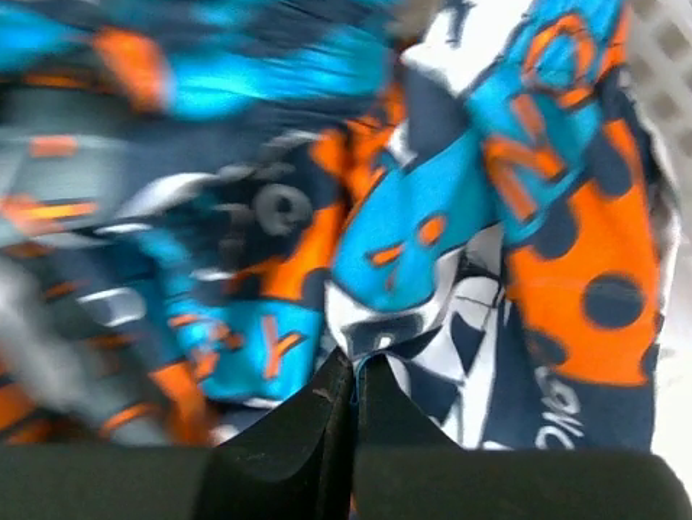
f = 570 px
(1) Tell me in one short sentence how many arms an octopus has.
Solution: An octopus has eight arms.
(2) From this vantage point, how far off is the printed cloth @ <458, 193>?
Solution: 12.7 centimeters
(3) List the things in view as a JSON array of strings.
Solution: ["patterned fabric", "black gripper", "white lattice surface"]
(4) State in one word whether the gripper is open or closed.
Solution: Closed
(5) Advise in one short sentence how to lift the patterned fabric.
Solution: Pinch a raised fold firmly and lift slowly so the fabric doesn't slip or snag.
